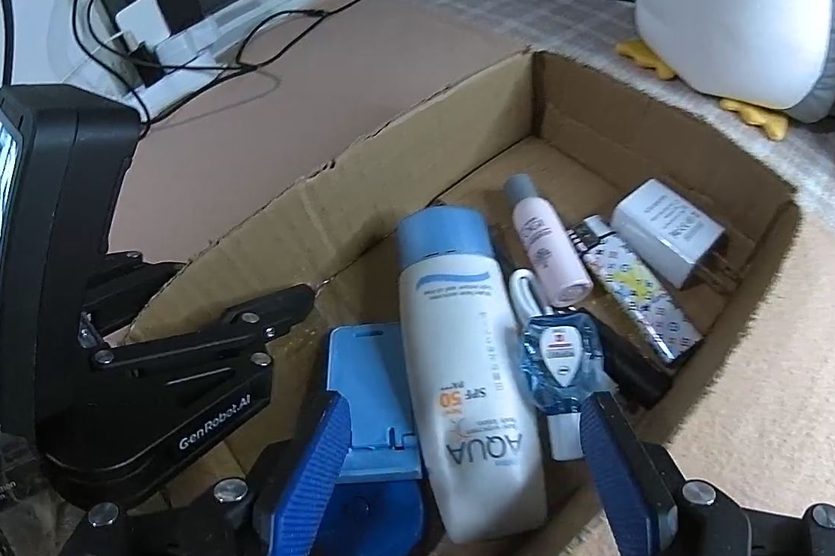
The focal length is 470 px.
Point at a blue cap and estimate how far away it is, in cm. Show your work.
Location: (438, 231)
Opposite edges: (397, 240), (487, 229)
Apparent span = √((487 − 397)² + (240 − 229)²) = 91 px
Real span ≈ 4.2 cm
Depth = focal length × real span / apparent span = 470 × 4.2 / 91 = 21.7 cm
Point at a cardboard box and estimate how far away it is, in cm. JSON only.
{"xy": [542, 116], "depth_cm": 26.4}
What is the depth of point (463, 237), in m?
0.204
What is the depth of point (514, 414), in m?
0.165
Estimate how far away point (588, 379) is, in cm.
16.6
